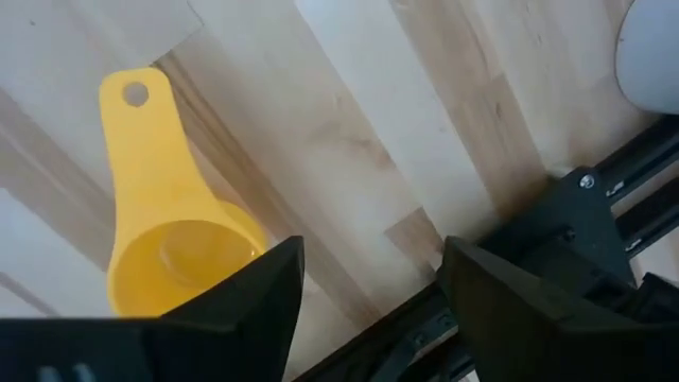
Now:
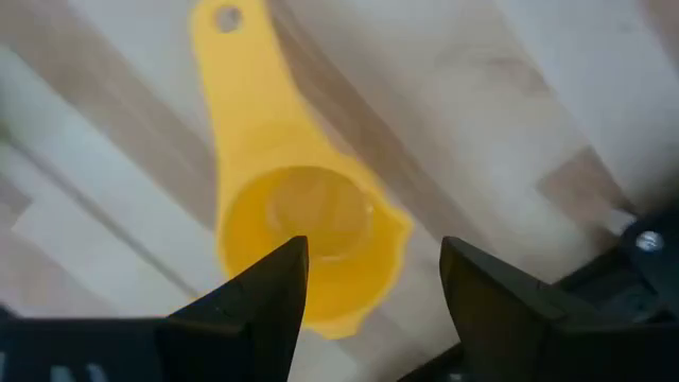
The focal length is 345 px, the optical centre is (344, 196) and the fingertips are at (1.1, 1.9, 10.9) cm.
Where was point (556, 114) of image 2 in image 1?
[399, 182]
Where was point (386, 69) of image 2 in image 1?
[275, 139]
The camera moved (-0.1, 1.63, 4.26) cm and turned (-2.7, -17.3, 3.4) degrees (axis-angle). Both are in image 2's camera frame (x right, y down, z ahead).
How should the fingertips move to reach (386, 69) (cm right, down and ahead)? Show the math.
Same point in image 1: (275, 139)
Lens distortion: small
Without the rotation = (275, 139) rotated by (2.7, 17.3, -3.4) degrees = (376, 124)
Shift in y = 124 - 69 = 55 px
Pixels from centre = 124 - 196 = -72 px
Depth = (focal length · move down - pixels from centre · move ahead) / shift = (345 · 1.63 - (-72) · 4.26) / 55 = (562.35 - (-306.72)) / 55 = 869.07 / 55 = 15.8 cm
Right of the camera = (x - centre x) · depth / focal length = (386 - 344) · 15.8 / 345 = 1.9 cm
Down from the camera = (y - centre y) · depth / focal length = (69 - 196) · 15.8 / 345 = -5.8 cm
Offset = (right, down, depth) - fingertips = (1.9, -5.8, 15.8) - (1.1, 1.9, 10.9) = (0.8, -7.7, 4.9) cm
Would closing now pinch that exact spot? no
